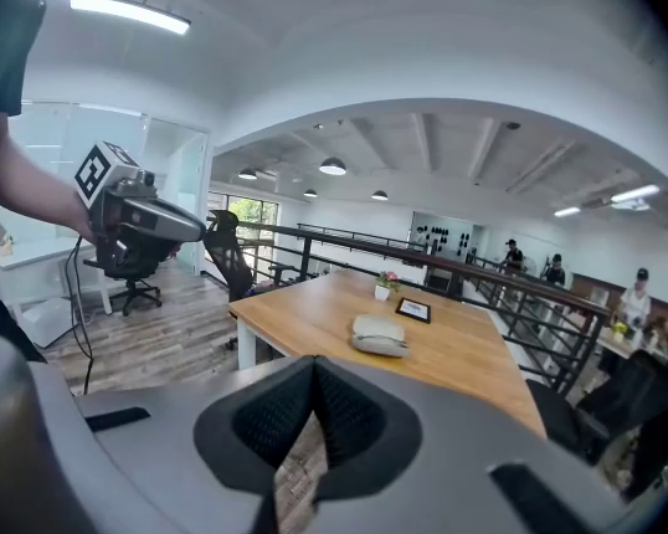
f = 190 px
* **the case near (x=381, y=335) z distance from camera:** 0.5 m
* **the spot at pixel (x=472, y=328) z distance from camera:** 0.7 m
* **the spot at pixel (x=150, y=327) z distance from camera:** 1.3 m
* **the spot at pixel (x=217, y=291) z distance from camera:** 2.4 m
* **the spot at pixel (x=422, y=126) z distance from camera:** 3.2 m
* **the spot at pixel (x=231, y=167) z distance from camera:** 4.6 m
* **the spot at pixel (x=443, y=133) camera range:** 3.4 m
